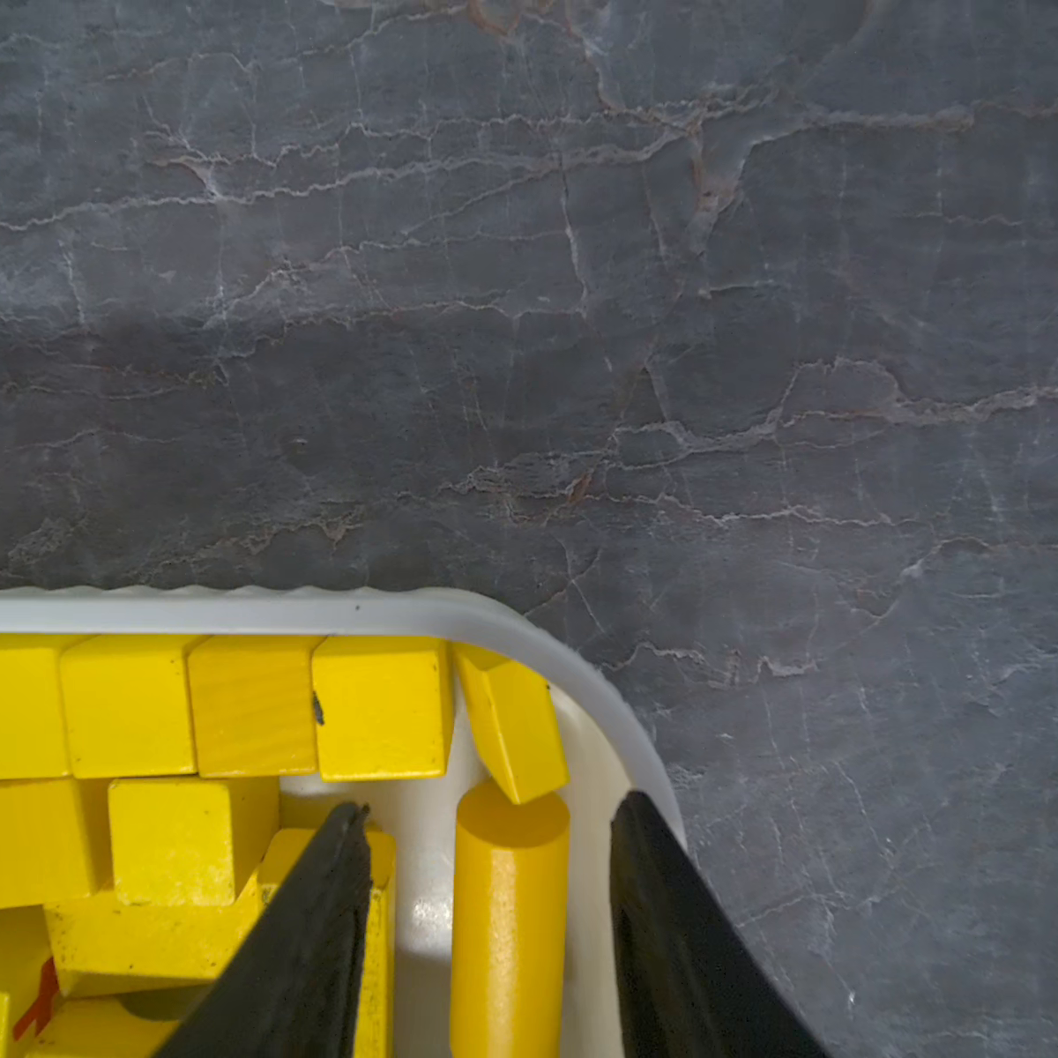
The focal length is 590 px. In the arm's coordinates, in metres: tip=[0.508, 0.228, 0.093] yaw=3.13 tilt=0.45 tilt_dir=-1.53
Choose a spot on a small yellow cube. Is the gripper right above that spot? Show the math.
Small yellow cube: at (122, 674)
Spot straight below the gripper: (490, 732)
Error right in the picture: about -0.089 m
Error up in the picture: about 0.013 m
Picture right, in the arm's axes = (cos(yaw), sin(yaw)) = (cos(3.13), sin(3.13)) = (-1.000, 0.012)
Picture up, in the arm's axes = (-sin(yaw), cos(yaw)) = (-0.012, -1.000)
Move = error right * picture right + error up * picture up = -0.089 * (-1.000, 0.012) + 0.013 * (-0.012, -1.000) = (0.089, -0.014) m
New position = tip + move = (0.508, 0.228) + (0.089, -0.014) = (0.597, 0.214) m
Distance to move = sqrt(0.089^2 + (-0.014)^2) = 0.090 m
Lined up (within 0.02 m)? 0.090 >= 0.02, so no
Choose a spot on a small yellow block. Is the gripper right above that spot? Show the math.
Small yellow block: at (382, 677)
Spot straight below the gripper: (490, 732)
Error right in the picture: about -0.026 m
Error up in the picture: about 0.013 m
Picture right, in the arm's axes = (cos(yaw), sin(yaw)) = (cos(3.13), sin(3.13)) = (-1.000, 0.012)
Picture up, in the arm's axes = (-sin(yaw), cos(yaw)) = (-0.012, -1.000)
Move = error right * picture right + error up * picture up = -0.026 * (-1.000, 0.012) + 0.013 * (-0.012, -1.000) = (0.026, -0.013) m
New position = tip + move = (0.508, 0.228) + (0.026, -0.013) = (0.534, 0.215) m
Distance to move = sqrt(0.026^2 + (-0.013)^2) = 0.029 m
Lined up (within 0.02 m)? 0.029 >= 0.02, so no
